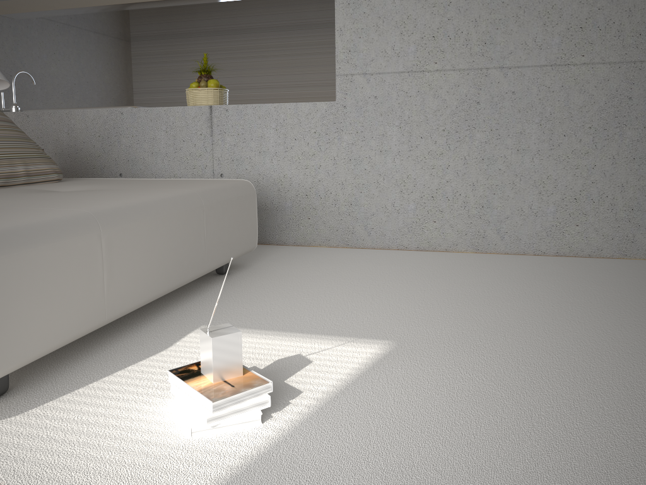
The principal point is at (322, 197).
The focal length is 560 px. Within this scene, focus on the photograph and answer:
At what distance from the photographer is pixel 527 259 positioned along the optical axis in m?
3.45

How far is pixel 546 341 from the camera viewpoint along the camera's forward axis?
2.06 m

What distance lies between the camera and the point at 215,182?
3.17 m

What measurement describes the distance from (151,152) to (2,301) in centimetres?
277

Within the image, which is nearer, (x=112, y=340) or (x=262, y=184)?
(x=112, y=340)

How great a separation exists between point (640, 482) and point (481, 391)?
1.65 ft

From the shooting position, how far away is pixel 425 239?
12.3 ft

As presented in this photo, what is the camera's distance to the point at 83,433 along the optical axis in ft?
4.80

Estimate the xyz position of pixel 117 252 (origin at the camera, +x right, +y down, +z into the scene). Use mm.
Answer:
(-765, 204, 2071)

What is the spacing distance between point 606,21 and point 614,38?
0.35 ft

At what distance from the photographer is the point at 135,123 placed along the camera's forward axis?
13.9 feet

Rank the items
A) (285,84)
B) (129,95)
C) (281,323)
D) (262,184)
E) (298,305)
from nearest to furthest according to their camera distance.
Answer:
1. (281,323)
2. (298,305)
3. (262,184)
4. (285,84)
5. (129,95)

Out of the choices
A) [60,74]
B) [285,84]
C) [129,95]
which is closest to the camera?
[60,74]

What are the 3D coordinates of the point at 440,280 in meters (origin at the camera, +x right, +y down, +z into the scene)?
(0.62, 0.44, 2.98)

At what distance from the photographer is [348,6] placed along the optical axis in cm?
372

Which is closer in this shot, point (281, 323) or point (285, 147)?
point (281, 323)

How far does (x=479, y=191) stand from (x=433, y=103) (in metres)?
0.65

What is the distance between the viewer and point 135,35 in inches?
343

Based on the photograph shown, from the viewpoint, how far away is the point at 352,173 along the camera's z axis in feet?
12.6

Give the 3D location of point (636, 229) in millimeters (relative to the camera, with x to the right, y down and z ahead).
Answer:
(1912, 193, 3398)

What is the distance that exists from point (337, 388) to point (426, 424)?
1.05 ft

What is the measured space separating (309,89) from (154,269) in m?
6.07

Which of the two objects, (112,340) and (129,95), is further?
(129,95)
